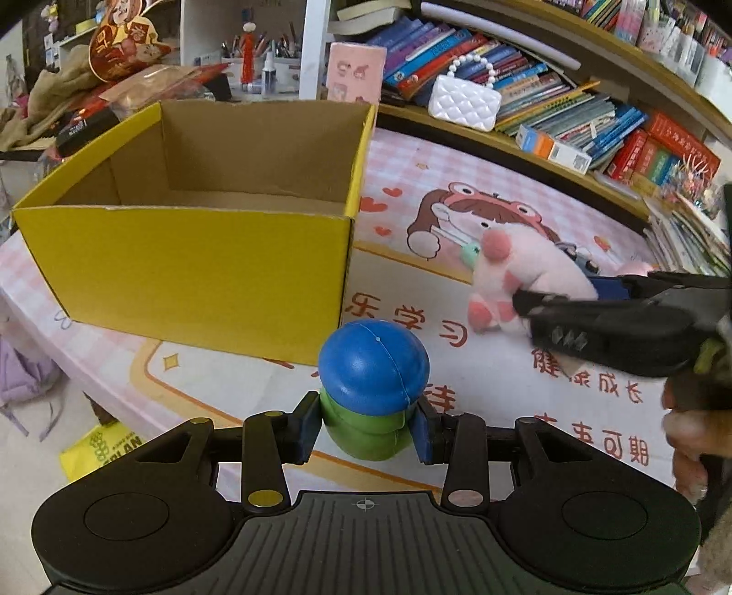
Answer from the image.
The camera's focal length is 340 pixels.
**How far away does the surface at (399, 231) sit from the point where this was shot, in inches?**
around 13.9 in

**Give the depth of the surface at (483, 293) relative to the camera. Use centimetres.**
around 24.4 cm

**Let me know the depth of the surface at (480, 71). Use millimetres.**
around 491 mm

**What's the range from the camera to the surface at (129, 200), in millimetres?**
around 277 mm

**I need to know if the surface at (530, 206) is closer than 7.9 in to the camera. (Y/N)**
N

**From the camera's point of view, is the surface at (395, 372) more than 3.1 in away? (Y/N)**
Y

